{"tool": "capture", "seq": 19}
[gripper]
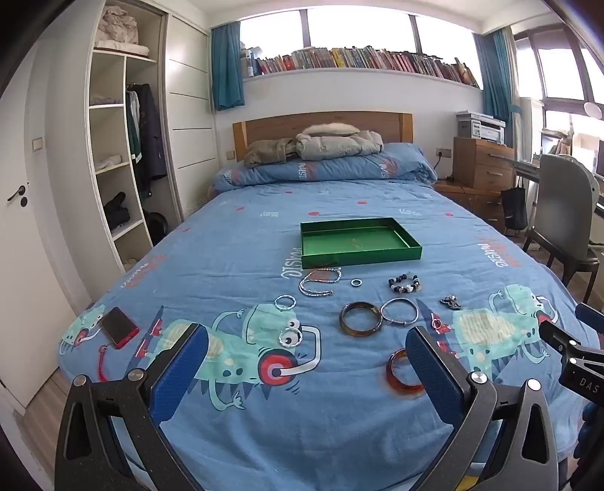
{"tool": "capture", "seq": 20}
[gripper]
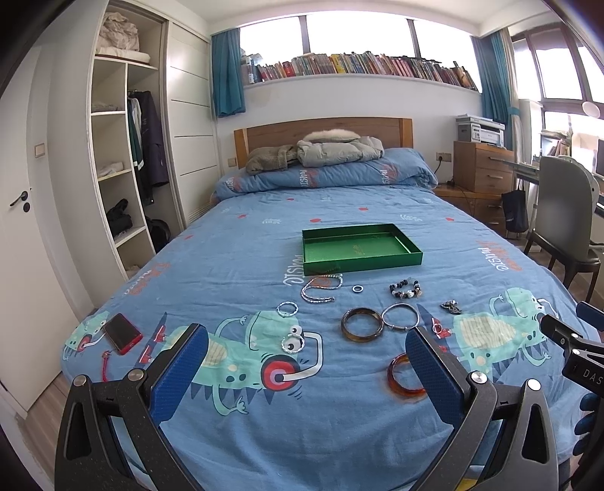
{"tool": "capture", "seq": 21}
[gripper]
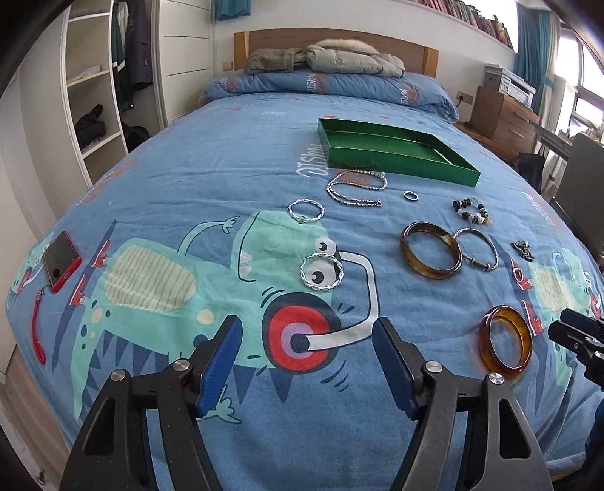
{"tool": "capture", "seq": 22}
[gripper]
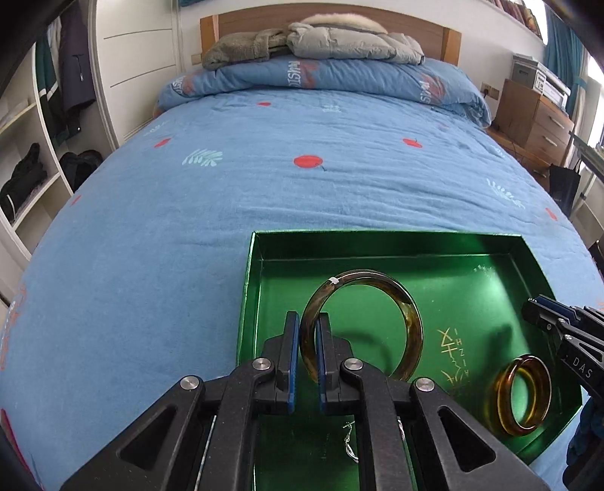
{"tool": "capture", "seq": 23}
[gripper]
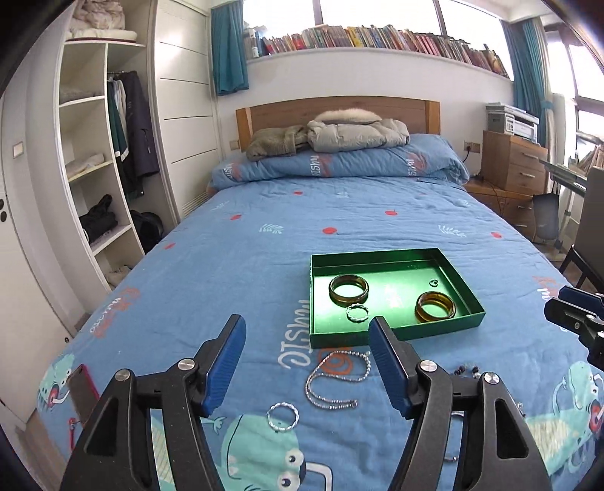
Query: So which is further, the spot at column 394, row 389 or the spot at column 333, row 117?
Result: spot at column 333, row 117
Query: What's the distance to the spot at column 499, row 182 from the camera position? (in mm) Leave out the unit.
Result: 1257
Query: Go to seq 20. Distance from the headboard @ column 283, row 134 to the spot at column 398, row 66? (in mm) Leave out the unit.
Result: 1267
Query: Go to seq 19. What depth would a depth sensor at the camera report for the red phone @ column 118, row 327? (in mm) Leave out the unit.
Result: 400
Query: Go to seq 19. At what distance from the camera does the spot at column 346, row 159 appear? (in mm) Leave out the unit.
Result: 1445
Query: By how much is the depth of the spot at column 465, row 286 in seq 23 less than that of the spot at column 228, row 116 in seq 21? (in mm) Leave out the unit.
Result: 277
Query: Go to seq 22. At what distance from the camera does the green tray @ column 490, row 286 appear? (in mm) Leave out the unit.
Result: 183
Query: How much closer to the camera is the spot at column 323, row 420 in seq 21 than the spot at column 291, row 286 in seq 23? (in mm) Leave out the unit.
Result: 340
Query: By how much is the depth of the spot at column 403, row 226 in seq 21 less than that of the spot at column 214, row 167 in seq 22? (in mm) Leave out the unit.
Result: 60
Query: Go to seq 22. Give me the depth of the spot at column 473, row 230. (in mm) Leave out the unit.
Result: 246
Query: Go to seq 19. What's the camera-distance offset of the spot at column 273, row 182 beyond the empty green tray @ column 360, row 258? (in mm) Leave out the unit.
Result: 996
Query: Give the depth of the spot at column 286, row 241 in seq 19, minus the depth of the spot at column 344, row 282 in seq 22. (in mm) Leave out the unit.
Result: 562
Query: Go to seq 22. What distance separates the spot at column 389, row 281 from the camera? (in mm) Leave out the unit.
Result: 131
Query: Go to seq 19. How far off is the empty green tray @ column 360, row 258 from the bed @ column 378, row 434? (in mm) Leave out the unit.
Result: 386
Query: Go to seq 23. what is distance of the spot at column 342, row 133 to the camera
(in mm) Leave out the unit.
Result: 1150
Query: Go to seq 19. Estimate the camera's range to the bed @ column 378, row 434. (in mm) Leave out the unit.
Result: 218
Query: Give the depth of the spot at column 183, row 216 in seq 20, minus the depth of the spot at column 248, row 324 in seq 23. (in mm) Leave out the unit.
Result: 1130
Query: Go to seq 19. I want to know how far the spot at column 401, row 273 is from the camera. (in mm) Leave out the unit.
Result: 493
